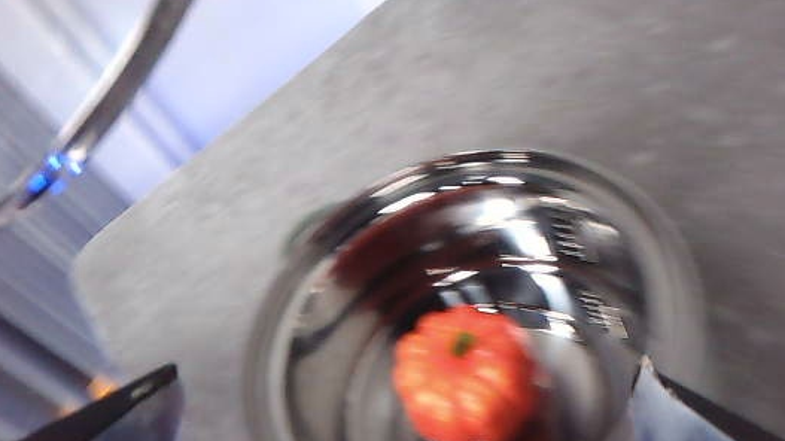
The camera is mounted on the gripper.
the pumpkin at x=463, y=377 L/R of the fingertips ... right
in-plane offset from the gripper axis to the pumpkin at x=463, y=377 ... right 0.030 m and down 0.115 m
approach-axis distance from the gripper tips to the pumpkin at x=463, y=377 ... 0.187 m
